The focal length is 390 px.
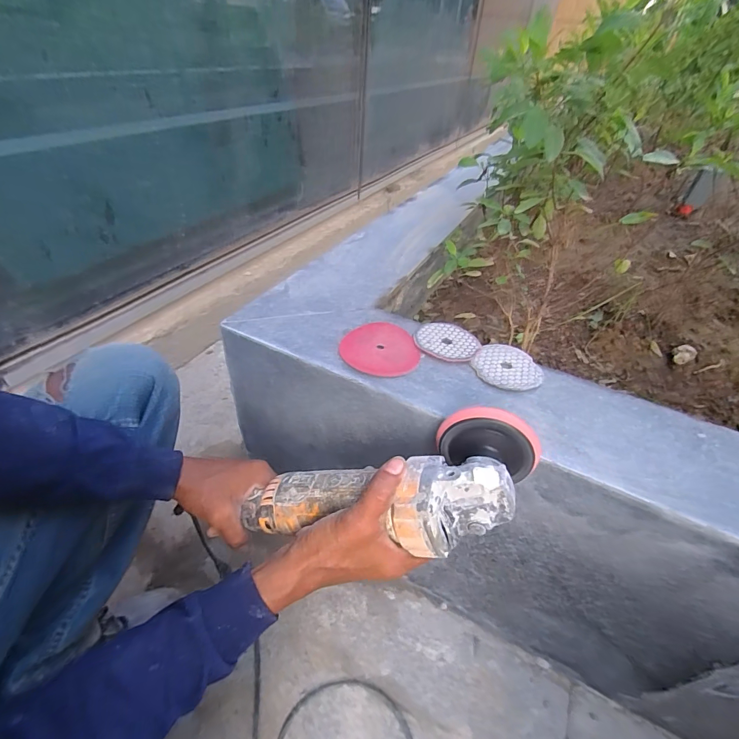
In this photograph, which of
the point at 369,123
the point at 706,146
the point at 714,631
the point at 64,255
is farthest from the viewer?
the point at 369,123

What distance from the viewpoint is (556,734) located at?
0.526m

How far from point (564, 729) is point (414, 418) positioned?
494 mm

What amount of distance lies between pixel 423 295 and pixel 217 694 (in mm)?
693

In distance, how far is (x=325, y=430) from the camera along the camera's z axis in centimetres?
51.7

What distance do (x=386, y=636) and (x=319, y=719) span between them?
0.134 meters

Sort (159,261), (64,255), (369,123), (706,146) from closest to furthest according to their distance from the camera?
(64,255) < (159,261) < (706,146) < (369,123)

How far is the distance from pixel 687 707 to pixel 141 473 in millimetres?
695

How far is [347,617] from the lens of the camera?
62.1cm

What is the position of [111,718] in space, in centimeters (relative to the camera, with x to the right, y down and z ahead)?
(-17.5, 23.7, 26.7)

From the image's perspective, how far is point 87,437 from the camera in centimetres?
37.0

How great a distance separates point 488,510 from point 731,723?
1.518 feet

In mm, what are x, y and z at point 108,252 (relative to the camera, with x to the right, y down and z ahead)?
(-526, -237, 793)

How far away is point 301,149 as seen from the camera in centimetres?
122.8

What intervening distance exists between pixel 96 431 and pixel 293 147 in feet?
3.596

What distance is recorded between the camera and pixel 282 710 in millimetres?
525

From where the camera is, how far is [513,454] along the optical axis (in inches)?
14.61

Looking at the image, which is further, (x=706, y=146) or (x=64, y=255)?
(x=706, y=146)

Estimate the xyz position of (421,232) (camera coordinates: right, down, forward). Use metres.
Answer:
(0.104, -0.271, 0.777)

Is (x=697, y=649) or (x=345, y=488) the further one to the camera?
(x=697, y=649)

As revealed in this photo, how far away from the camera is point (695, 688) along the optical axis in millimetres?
456

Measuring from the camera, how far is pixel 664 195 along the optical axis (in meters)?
1.299
